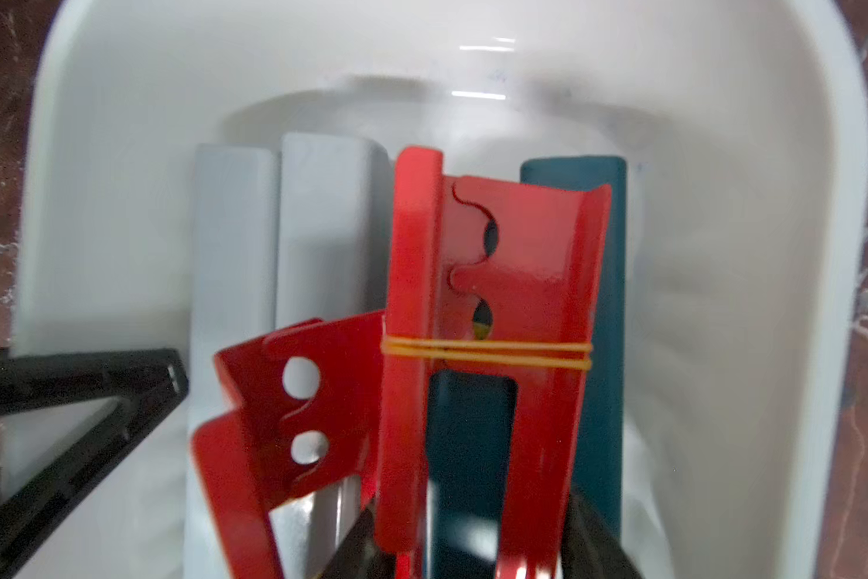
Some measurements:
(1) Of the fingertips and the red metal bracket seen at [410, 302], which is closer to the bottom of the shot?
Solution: the fingertips
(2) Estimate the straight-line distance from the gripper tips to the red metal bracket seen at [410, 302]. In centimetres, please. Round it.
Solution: 5
